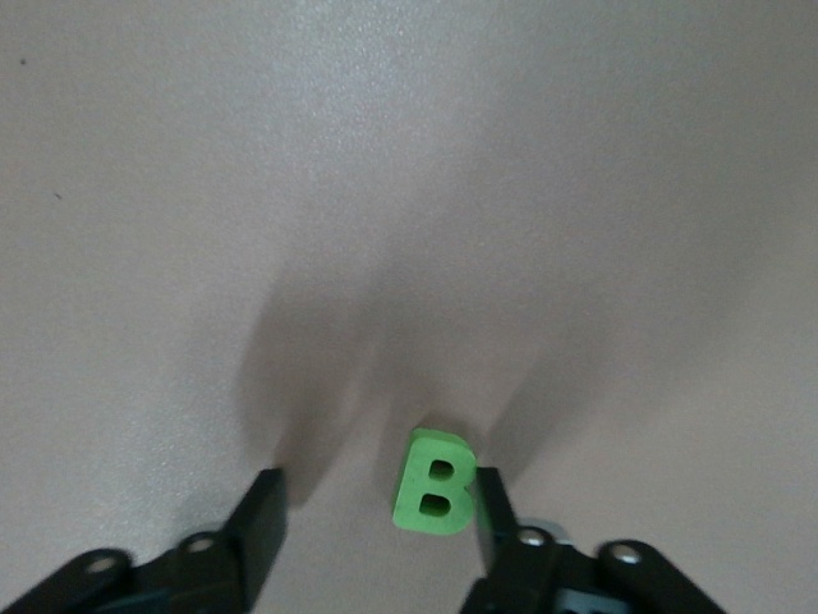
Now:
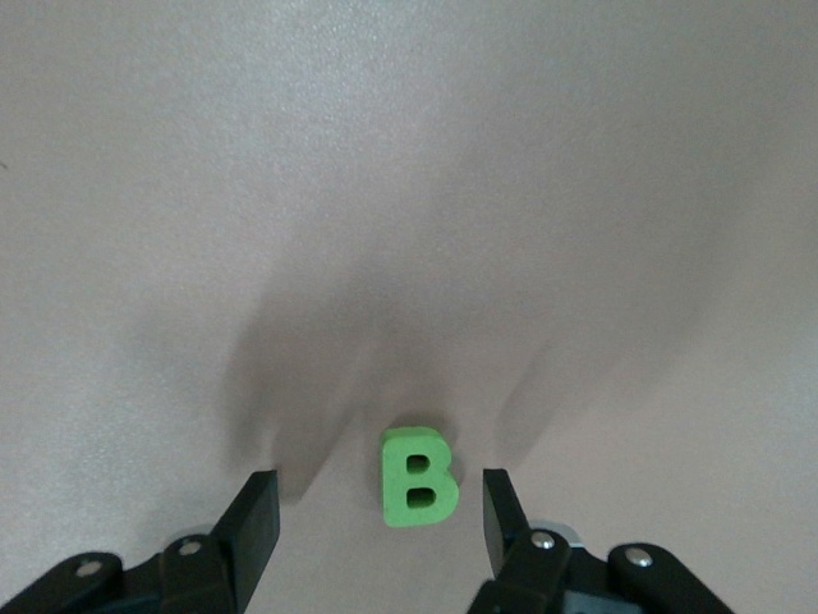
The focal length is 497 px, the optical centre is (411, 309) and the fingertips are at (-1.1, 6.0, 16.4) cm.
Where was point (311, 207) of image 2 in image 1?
[348, 211]
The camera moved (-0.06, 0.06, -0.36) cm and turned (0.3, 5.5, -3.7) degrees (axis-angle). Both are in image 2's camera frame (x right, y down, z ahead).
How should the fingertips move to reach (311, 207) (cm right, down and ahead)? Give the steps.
Match in image 1: (348, 211)
Lens distortion: small
Without the rotation = (348, 211) rotated by (-0.3, -5.5, 3.7) degrees = (305, 207)
Parallax in x = 305 − 311 = -6 px, too small to triangulate
Depth by eye ≈ 14.8 cm
Right of the camera = (x − centre x) × depth / focal length = (311 − 411) × 14.8 / 497 = -3.0 cm
Down from the camera = (y − centre y) × depth / focal length = (207 − 309) × 14.8 / 497 = -3.0 cm
From the fingertips = (right, down, depth) − fingertips = (-3.0, -3.0, 14.8) − (-1.1, 6.0, 16.4) = (-1.9, -9.0, -1.6) cm
Would the fingertips close on that exact spot? no
